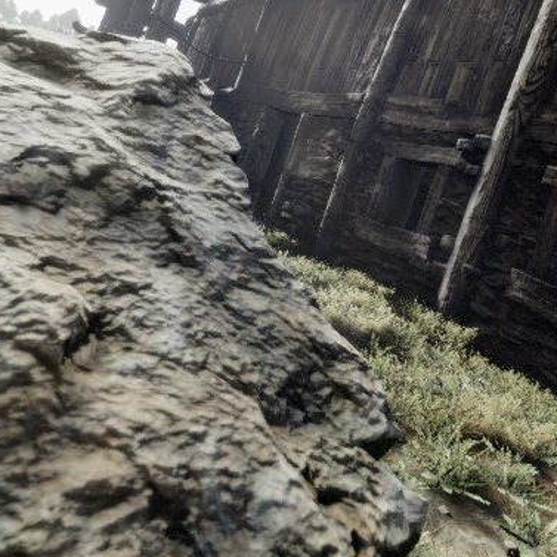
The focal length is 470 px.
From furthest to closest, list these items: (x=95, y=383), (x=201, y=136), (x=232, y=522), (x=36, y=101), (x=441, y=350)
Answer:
(x=441, y=350) → (x=201, y=136) → (x=36, y=101) → (x=95, y=383) → (x=232, y=522)

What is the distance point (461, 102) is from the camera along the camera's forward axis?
221 inches

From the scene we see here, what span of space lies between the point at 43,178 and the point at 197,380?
62 centimetres

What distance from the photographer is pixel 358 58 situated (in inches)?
291

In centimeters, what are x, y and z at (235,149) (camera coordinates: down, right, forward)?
(-45, -14, 162)

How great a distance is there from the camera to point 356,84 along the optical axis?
23.9ft

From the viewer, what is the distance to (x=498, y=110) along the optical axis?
5176 mm

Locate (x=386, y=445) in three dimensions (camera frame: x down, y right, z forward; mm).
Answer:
(355, 237, 1043)

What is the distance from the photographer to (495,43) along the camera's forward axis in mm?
5310

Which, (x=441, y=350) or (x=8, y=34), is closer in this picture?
(x=8, y=34)

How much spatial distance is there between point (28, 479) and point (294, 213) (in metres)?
7.41

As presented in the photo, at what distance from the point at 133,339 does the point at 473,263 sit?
4.74 metres

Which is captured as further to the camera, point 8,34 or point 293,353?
point 8,34

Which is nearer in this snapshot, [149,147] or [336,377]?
[336,377]

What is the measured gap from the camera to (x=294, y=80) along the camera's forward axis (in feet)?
29.0

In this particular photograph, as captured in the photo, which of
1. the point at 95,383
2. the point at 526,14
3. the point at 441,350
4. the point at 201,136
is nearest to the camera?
the point at 95,383

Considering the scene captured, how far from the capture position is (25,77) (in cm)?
153

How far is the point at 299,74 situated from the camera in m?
8.75

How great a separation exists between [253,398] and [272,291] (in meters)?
0.33

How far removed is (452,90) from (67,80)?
211 inches

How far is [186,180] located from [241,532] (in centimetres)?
95

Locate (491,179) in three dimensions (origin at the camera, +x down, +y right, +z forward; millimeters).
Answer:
(-1103, 2361, 4944)

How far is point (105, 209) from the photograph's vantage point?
1.17 m
